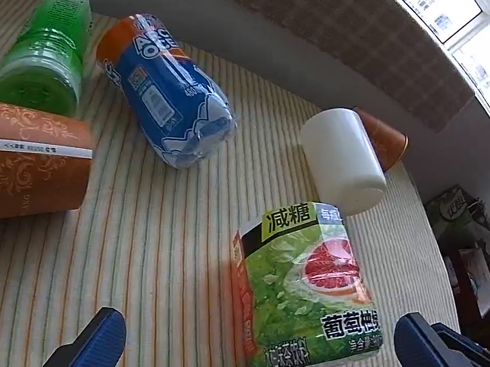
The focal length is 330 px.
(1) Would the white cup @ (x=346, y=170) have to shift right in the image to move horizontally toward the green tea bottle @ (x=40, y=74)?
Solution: No.
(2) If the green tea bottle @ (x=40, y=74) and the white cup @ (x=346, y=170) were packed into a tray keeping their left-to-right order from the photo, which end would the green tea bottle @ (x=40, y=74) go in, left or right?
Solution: Left.
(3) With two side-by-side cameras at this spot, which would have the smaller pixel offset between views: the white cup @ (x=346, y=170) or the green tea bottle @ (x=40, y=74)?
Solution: The white cup.
